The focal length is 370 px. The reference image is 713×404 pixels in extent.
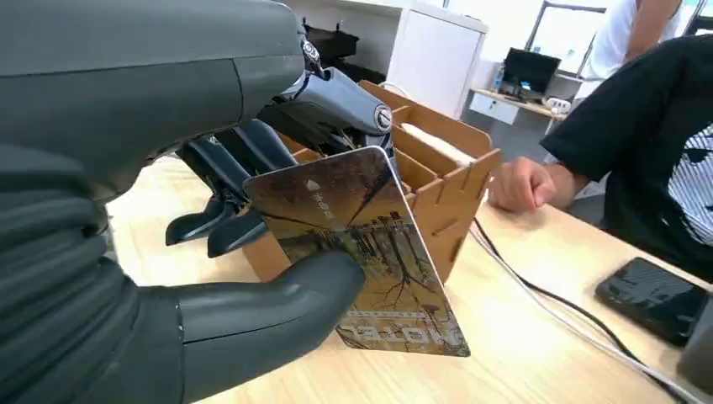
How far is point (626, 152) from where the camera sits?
636 mm

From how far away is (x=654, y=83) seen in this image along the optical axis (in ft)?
1.908

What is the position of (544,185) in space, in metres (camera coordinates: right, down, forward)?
(0.283, -0.028, 0.544)

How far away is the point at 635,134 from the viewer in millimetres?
613

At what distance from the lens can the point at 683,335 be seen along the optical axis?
0.342m

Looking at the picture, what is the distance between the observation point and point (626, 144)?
0.624 m

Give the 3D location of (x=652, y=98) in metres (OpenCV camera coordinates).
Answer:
(0.480, -0.172, 0.585)

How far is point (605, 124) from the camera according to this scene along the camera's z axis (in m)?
0.628

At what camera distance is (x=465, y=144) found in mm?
321

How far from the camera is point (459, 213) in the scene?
28.6 cm

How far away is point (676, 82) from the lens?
0.566 metres
